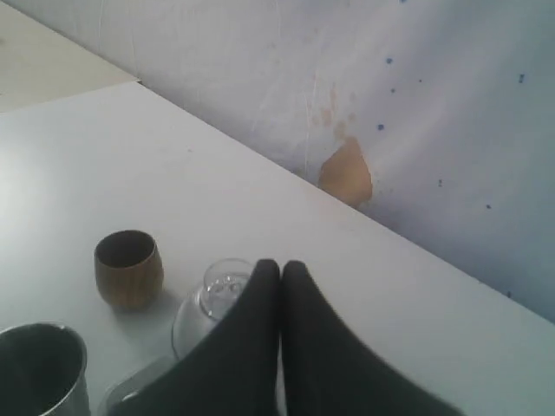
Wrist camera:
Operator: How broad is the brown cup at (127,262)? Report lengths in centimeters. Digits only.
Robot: 7.2
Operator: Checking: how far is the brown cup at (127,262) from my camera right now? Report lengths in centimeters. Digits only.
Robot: 49.9
